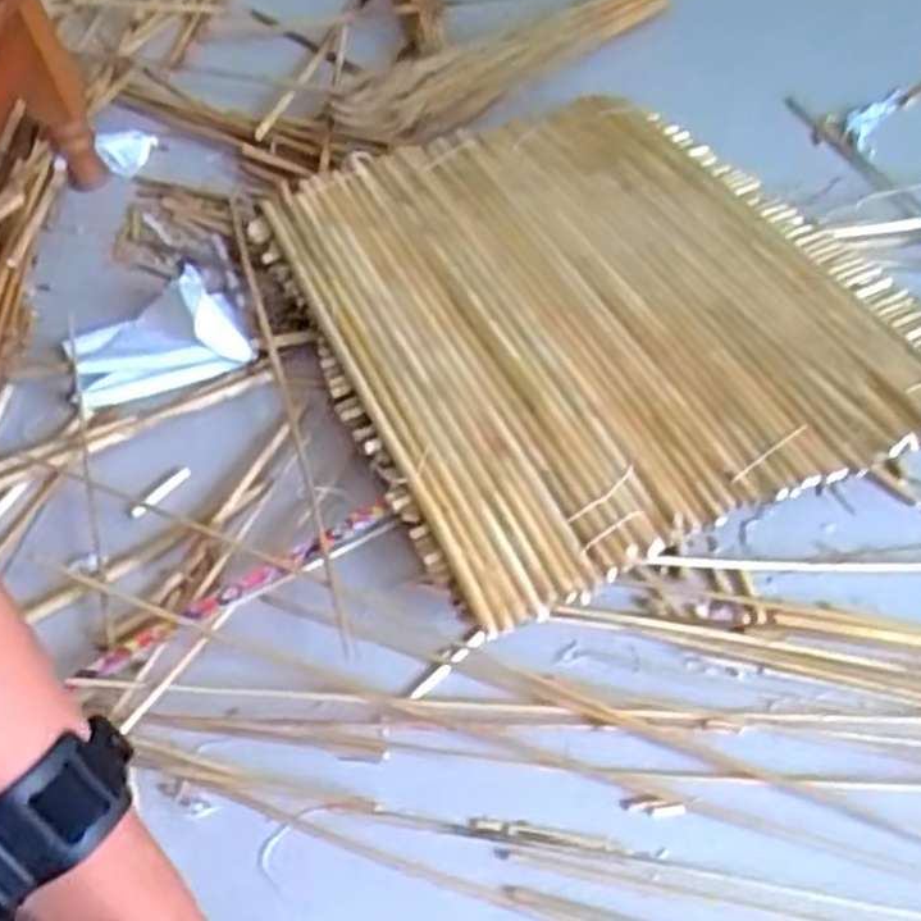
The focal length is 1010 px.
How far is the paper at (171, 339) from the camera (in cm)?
83.2
